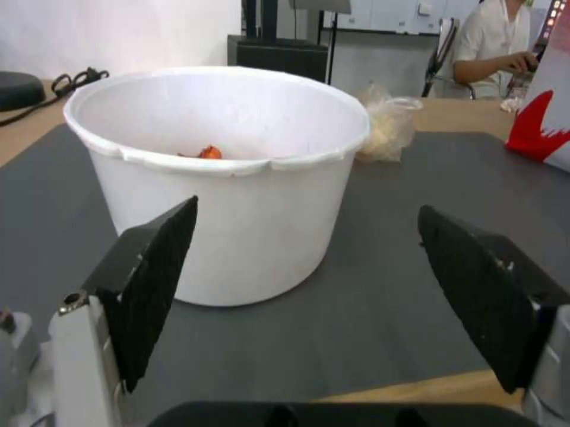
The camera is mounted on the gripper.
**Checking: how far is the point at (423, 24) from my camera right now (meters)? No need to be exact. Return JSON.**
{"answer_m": 2.77}

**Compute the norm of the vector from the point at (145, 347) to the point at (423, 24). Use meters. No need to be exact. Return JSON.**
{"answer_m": 3.32}

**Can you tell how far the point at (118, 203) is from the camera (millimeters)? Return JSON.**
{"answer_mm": 184}

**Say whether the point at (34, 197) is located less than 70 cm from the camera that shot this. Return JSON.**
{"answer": true}

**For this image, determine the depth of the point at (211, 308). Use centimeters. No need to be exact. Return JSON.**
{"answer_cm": 21}

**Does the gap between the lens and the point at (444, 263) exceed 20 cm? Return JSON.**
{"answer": false}

